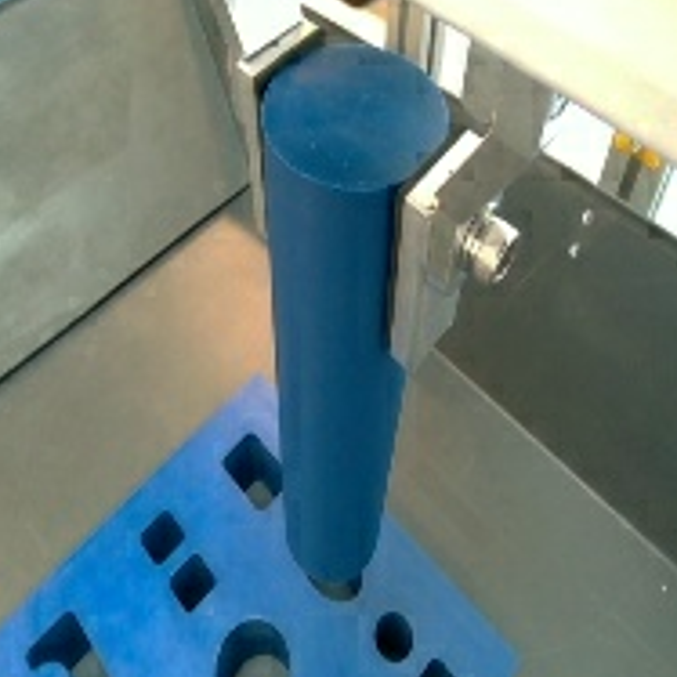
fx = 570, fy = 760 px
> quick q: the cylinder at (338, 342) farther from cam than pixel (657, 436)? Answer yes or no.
No.
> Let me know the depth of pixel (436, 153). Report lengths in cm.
11.6 centimeters.
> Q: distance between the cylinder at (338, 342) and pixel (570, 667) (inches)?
12.7 inches.
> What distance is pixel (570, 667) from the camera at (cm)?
36.7 centimeters.
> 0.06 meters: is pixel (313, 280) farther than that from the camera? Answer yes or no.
Yes.
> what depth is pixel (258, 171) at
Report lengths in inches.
5.4 inches.
